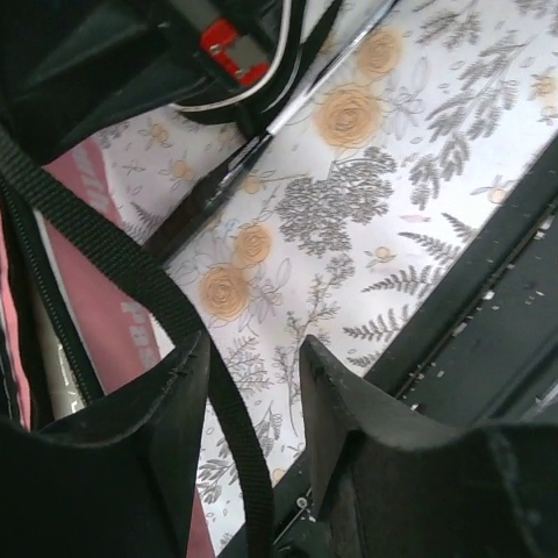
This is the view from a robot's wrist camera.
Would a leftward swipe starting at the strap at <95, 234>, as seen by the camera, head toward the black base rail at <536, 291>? no
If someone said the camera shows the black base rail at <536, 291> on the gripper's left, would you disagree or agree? disagree
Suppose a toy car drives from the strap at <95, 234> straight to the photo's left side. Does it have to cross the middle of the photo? no
